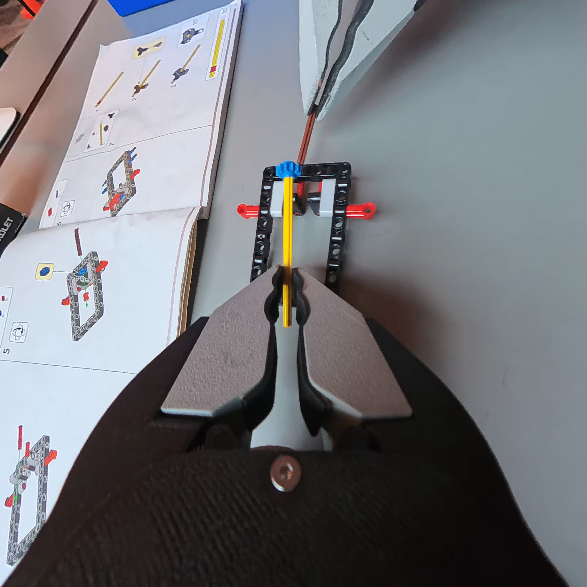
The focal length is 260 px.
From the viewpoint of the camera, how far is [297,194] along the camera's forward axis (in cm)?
15.8

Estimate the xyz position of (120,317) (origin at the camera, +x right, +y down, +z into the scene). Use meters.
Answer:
(-0.129, 0.017, 0.190)

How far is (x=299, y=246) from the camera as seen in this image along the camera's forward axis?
0.174m

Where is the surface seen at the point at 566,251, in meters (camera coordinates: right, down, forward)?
(0.138, -0.021, 0.134)

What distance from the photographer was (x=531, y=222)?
142 millimetres

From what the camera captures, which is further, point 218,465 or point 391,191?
point 391,191

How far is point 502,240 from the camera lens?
143 millimetres

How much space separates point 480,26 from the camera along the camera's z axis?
0.189m

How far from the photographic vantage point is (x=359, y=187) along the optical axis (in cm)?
17.6

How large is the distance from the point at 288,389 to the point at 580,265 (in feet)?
0.531

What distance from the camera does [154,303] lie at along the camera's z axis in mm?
183

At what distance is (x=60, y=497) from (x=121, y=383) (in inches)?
5.78

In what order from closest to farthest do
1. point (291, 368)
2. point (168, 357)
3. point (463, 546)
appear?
point (463, 546) < point (168, 357) < point (291, 368)

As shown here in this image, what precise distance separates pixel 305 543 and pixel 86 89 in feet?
1.596

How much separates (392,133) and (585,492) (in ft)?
0.697

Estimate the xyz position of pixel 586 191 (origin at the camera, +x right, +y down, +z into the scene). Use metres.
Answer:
(0.155, -0.054, 0.139)

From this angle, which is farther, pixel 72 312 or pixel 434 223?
pixel 72 312

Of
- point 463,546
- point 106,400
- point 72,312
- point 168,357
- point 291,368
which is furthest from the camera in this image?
point 72,312

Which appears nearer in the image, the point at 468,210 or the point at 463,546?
the point at 463,546

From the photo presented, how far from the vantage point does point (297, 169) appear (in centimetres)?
13.6

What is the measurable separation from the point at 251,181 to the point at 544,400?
218 millimetres

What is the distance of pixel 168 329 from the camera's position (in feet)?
0.570
